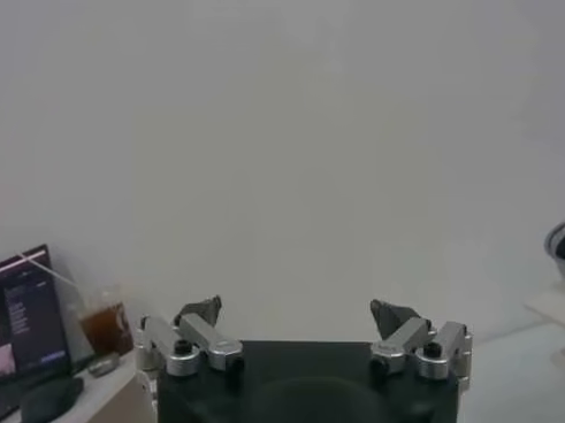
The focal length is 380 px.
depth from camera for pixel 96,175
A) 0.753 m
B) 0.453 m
A
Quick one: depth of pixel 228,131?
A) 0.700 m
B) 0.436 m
A
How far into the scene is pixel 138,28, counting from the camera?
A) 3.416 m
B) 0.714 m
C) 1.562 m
B
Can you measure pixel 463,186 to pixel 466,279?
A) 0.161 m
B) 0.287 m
A
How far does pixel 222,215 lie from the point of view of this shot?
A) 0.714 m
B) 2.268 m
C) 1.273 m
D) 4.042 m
A
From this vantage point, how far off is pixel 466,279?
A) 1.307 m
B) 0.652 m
B
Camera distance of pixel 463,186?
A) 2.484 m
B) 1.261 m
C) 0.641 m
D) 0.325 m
C
